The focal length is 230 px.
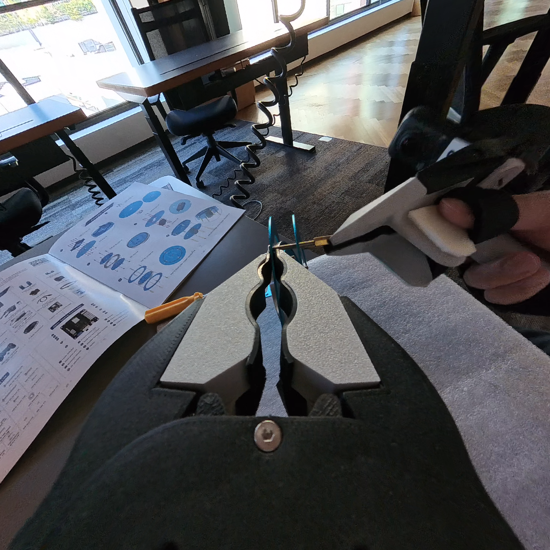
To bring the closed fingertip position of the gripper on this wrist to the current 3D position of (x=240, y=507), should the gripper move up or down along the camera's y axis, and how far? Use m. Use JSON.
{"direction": "down", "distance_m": 0.055}

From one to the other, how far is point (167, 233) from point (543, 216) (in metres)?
0.41

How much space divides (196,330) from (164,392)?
0.073 feet

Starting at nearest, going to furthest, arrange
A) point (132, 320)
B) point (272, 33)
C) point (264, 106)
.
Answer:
point (132, 320) → point (272, 33) → point (264, 106)

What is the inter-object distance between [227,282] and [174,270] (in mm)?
249

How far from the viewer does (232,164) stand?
207.4cm

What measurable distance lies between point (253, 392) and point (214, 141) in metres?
2.06

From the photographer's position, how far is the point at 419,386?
6.3cm

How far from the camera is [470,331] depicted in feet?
0.66

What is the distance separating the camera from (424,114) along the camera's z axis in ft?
0.67

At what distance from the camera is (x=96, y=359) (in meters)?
0.24

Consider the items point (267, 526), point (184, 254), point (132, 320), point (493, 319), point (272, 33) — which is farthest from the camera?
point (272, 33)

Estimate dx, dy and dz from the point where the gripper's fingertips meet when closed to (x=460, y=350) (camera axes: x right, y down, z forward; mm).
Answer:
(157, 78, 41)

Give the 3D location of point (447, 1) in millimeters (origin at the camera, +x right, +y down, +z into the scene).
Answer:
(250, -397, 335)

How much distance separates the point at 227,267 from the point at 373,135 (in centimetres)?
221.4

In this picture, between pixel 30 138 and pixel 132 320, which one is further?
pixel 30 138

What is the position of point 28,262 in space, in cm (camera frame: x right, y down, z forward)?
(-39.9, -2.0, 37.3)

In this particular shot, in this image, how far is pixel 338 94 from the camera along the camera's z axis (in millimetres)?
2721

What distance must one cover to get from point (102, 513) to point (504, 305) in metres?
0.22

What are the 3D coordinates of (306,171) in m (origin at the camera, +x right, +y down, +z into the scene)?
(0.245, -0.803, 1.784)

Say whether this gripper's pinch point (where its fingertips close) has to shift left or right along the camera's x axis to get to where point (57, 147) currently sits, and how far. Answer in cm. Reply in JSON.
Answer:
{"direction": "left", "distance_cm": 88.7}

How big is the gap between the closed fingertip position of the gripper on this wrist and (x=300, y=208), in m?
1.44

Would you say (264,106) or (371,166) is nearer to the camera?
(371,166)

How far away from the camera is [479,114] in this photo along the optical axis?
73.3 cm

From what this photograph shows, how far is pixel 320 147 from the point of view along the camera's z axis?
6.512ft

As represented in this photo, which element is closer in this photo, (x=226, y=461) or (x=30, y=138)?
(x=226, y=461)

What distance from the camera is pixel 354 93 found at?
8.699ft
